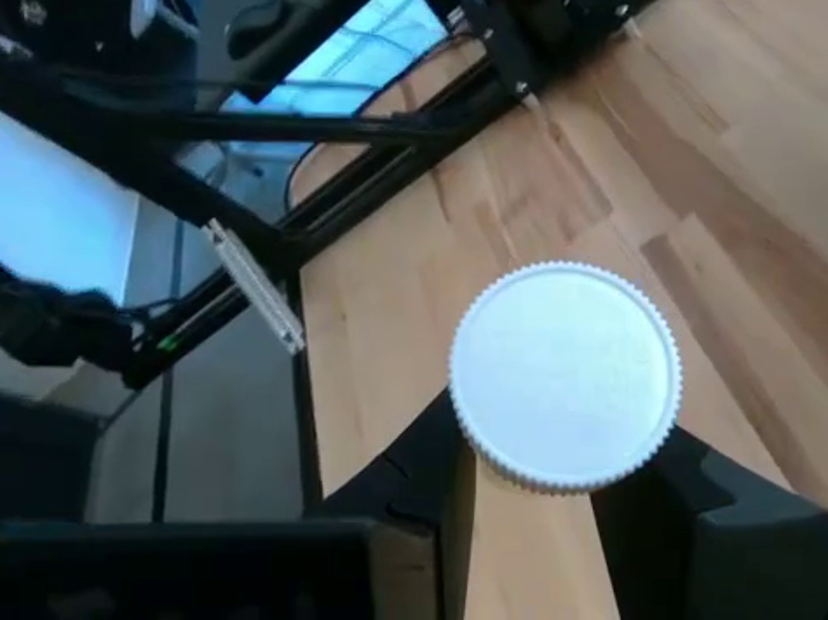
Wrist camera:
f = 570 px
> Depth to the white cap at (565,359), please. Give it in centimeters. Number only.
6.6
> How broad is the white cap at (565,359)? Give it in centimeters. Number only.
2.7
